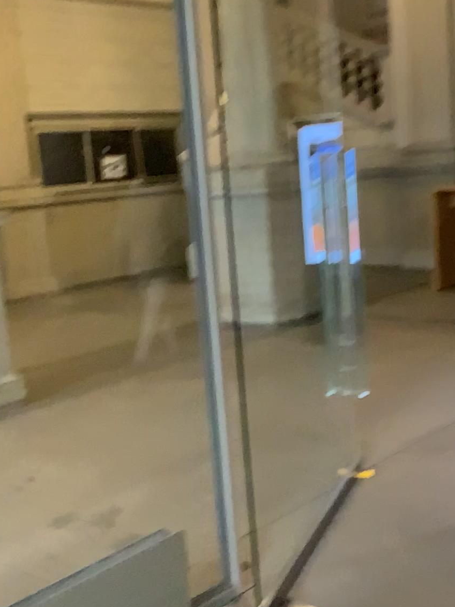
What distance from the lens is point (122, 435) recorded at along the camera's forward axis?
190 inches

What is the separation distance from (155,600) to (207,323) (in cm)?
89

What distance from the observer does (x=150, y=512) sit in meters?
3.83

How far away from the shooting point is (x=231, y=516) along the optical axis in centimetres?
326

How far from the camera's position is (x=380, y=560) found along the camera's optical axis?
3.23 m

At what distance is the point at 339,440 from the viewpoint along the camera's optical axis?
15.1ft

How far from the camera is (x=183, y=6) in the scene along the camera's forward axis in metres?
2.77

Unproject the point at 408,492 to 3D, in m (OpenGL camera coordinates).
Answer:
(0.80, -0.84, -3.85)

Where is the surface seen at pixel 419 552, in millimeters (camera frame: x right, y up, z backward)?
(723, -936, -3270)

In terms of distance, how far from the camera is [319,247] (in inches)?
157

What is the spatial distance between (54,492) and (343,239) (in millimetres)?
1842

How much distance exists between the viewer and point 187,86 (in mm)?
2783

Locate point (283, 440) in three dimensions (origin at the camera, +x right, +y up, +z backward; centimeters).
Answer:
(30, -74, -465)

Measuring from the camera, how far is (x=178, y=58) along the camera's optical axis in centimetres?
277
